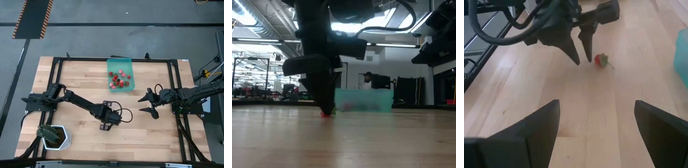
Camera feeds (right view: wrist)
> How much more forward travel do the fingers need to be level with the strawberry located at <600, 59>? No need to be exact.
Something like 9 inches.
> left or right to line up w/ the strawberry located at <600, 59>?
Should be right.
